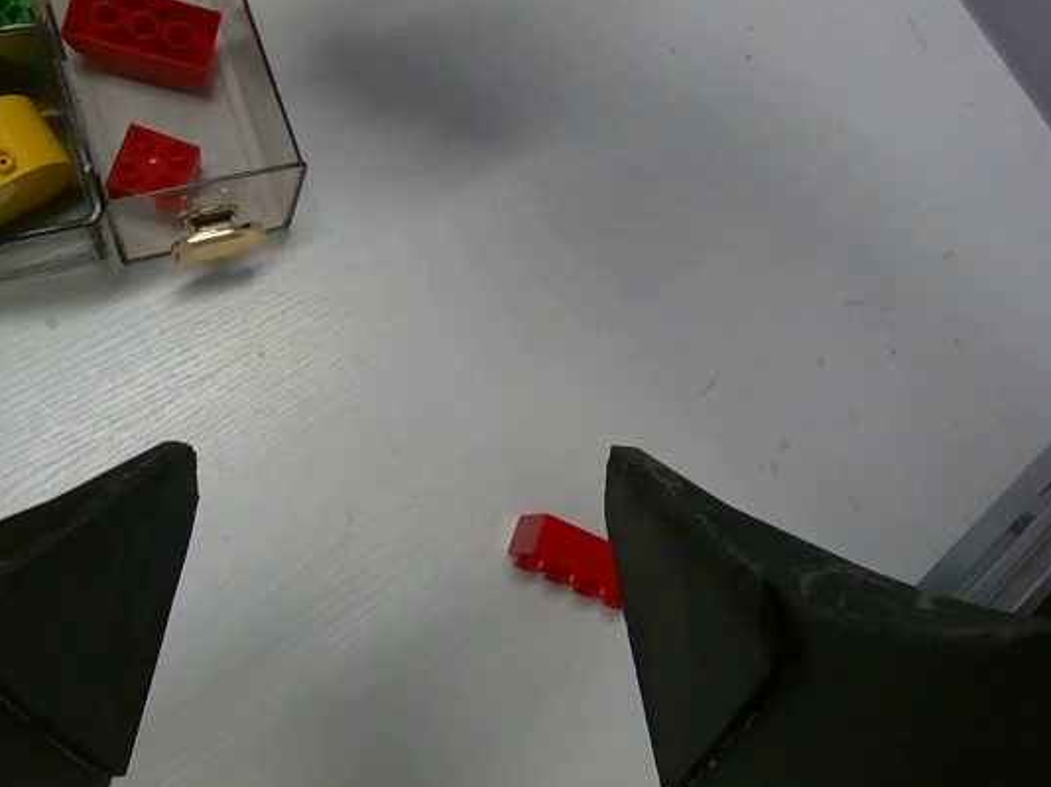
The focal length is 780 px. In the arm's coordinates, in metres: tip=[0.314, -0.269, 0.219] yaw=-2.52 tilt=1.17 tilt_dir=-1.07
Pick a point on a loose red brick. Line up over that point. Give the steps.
Loose red brick: pixel (561, 557)
Where the gripper would land: (283, 532)
Gap right in the image ≈ 0.118 m
Gap up in the image ≈ -0.010 m
Image right, in the arm's axes = (cos(yaw), sin(yaw)) = (cos(-2.52), sin(-2.52)) = (-0.813, -0.582)
Image up, in the arm's axes = (-sin(yaw), cos(yaw)) = (0.582, -0.813)
Move = gap right * image right + gap up * image up = 0.118 * (-0.813, -0.582) + (-0.010) * (0.582, -0.813) = (-0.102, -0.061) m
Target = tip + move = (0.314, -0.269) + (-0.102, -0.061) = (0.212, -0.330) m
Length of the move = sqrt((-0.102)^2 + (-0.061)^2) = 0.119 m
Lined up before moving (within 0.02 m)? 0.119 >= 0.02, so no
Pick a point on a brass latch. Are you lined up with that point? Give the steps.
Brass latch: pixel (213, 246)
Where the gripper would land: (283, 532)
Gap right in the image ≈ -0.039 m
Gap up in the image ≈ 0.114 m
Image right, in the arm's axes = (cos(yaw), sin(yaw)) = (cos(-2.52), sin(-2.52)) = (-0.813, -0.582)
Image up, in the arm's axes = (-sin(yaw), cos(yaw)) = (0.582, -0.813)
Move = gap right * image right + gap up * image up = -0.039 * (-0.813, -0.582) + 0.114 * (0.582, -0.813) = (0.098, -0.070) m
Target = tip + move = (0.314, -0.269) + (0.098, -0.070) = (0.412, -0.339) m
Length of the move = sqrt(0.098^2 + (-0.070)^2) = 0.120 m
Lined up (within 0.02 m)? 0.120 >= 0.02, so no
